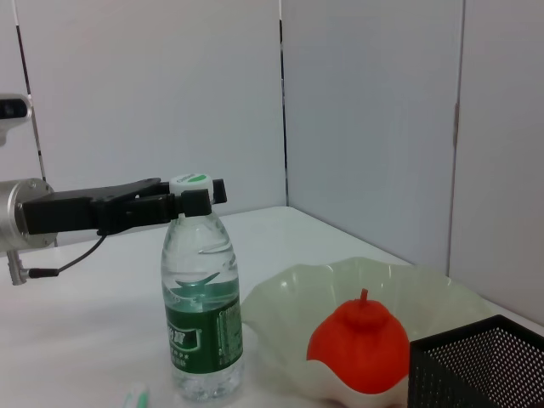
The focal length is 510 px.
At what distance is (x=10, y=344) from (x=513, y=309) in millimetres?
517

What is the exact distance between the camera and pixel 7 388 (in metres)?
0.450

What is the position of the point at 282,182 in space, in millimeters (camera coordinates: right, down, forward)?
(8, -43, 949)

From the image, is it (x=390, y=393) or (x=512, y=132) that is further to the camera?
(x=512, y=132)

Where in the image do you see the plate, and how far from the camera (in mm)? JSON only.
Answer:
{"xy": [442, 290], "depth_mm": 504}

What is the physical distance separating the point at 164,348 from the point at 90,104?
428 millimetres

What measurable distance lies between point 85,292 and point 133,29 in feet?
1.291

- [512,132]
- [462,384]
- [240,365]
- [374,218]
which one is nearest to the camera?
[462,384]

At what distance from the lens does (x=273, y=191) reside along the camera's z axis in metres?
0.947

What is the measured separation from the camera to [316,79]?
804 mm

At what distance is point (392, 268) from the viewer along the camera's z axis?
0.539m

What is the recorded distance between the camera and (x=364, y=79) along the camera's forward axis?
0.700m

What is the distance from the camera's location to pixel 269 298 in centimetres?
49.8

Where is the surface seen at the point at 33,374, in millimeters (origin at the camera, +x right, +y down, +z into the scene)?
(-221, 153, 470)

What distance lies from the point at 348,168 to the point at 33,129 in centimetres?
46.0

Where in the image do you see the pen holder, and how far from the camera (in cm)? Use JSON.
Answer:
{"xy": [476, 366], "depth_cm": 32.4}

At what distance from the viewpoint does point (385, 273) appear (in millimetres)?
539

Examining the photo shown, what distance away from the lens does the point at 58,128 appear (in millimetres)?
760

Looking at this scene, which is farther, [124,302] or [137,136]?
[137,136]
